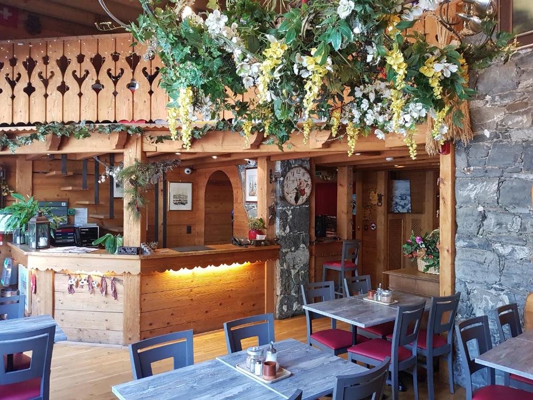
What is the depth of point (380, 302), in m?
4.11
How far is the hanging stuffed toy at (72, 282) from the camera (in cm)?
507.0
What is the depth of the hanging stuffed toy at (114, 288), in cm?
501.6
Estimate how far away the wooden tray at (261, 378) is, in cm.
243.8
